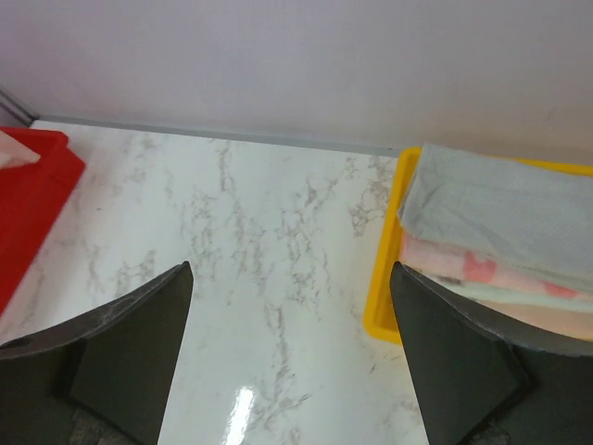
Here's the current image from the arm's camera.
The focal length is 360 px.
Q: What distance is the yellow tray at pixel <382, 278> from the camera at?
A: The camera sees the yellow tray at pixel <382, 278> at a depth of 403 mm.
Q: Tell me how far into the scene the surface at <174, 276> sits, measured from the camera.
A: From where the picture was taken, the surface at <174, 276> is about 131 mm away.
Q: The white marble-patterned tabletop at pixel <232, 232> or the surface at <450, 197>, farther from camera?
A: Of the white marble-patterned tabletop at pixel <232, 232> and the surface at <450, 197>, the camera is farther from the white marble-patterned tabletop at pixel <232, 232>.
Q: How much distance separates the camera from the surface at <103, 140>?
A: From where the picture was taken, the surface at <103, 140> is about 700 mm away.
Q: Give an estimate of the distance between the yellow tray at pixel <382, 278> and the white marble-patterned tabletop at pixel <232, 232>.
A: The real-world distance between the yellow tray at pixel <382, 278> and the white marble-patterned tabletop at pixel <232, 232> is approximately 242 mm.
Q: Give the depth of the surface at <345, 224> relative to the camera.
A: The surface at <345, 224> has a depth from the camera of 509 mm.
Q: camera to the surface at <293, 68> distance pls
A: Looking through the camera, the surface at <293, 68> is about 472 mm away.
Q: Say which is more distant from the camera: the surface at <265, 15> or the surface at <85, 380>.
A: Of the surface at <265, 15> and the surface at <85, 380>, the more distant from the viewpoint is the surface at <265, 15>.
